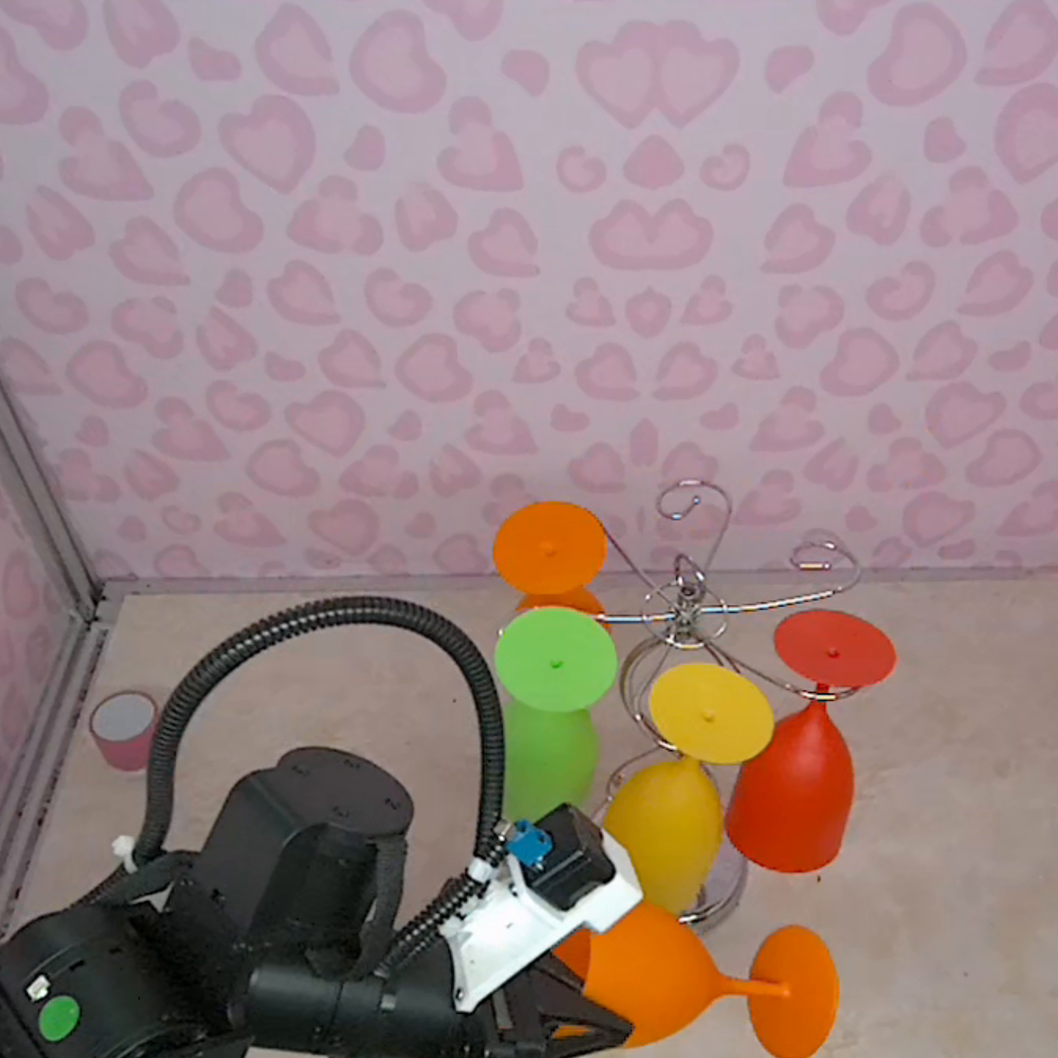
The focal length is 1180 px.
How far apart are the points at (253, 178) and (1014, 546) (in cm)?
82.1
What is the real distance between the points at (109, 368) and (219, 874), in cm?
77.8
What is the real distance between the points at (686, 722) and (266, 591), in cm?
68.9
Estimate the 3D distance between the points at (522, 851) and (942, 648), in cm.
81.5
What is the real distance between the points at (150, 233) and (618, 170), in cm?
38.9
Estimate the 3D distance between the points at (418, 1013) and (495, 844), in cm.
8.4
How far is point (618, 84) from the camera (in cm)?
89.6
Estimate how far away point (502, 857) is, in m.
0.471
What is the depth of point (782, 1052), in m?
0.660
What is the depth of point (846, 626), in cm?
74.6
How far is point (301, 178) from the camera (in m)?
0.941
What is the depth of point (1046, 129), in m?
0.915
